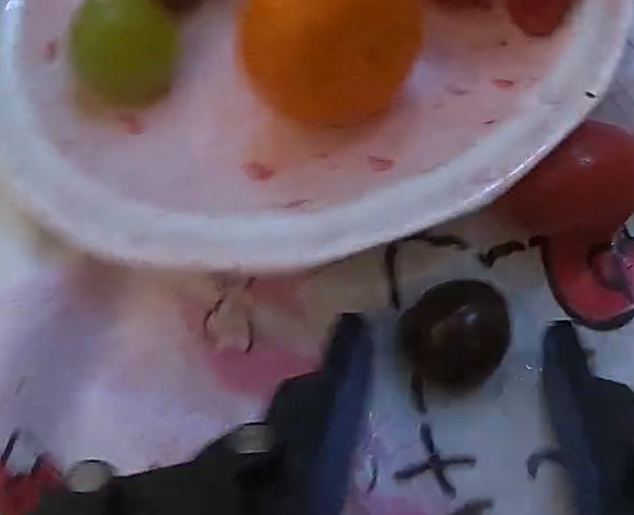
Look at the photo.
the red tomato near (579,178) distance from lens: 11.1 centimetres
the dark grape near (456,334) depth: 11.7 centimetres
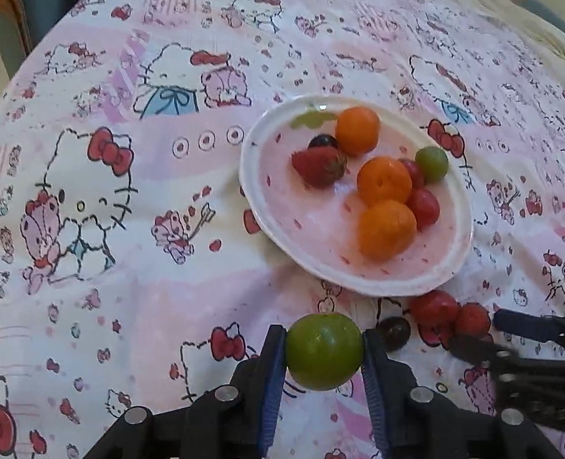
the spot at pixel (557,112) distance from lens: 42.5 centimetres
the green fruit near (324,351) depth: 10.1 centimetres
